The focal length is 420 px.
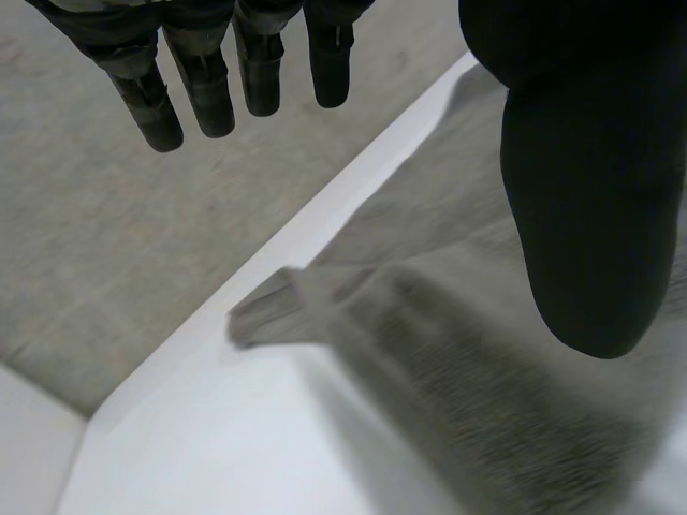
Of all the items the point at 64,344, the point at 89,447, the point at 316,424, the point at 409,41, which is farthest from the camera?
the point at 409,41

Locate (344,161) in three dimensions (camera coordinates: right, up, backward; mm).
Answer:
(-1, 172, -726)

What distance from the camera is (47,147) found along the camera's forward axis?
0.563 metres

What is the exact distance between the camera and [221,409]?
360 mm

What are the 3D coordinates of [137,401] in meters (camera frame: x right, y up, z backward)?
(-0.260, -0.178, -0.527)

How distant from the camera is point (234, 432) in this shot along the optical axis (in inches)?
12.56

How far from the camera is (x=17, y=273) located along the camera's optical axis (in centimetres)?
57.3

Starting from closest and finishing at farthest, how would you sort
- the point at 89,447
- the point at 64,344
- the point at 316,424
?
the point at 316,424, the point at 89,447, the point at 64,344

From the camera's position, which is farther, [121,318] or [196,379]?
[121,318]

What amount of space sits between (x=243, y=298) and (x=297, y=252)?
0.304ft

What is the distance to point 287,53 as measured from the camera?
0.662m

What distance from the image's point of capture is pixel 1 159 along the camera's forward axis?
546 mm

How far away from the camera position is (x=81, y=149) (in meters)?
0.577

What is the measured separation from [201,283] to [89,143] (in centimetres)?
25.2

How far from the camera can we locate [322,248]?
1.613 ft

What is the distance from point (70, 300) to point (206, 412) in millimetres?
364

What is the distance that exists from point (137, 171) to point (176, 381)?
314 millimetres

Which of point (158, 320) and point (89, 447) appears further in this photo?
point (158, 320)

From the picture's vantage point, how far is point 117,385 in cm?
64.4

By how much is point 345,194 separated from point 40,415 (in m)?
0.506

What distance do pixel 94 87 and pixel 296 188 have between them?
315mm

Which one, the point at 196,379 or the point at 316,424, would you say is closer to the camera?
the point at 316,424

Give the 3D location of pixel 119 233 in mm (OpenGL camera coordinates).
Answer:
(-329, 41, -612)
